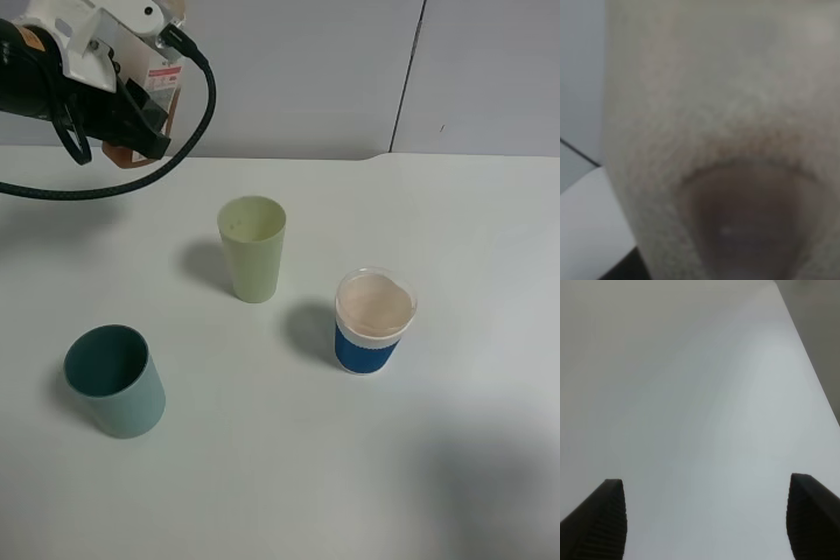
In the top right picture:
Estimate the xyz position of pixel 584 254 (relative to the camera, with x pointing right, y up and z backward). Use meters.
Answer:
(-0.094, -0.093, -0.296)

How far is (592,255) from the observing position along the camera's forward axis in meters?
0.29

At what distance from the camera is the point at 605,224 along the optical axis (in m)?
0.30

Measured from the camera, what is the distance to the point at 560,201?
0.33 metres

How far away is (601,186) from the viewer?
1.076 feet

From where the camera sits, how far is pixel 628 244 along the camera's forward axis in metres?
0.29

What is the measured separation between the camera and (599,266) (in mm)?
285

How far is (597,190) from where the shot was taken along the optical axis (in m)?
0.33

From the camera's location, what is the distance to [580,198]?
0.33 metres

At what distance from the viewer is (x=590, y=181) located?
33.6cm
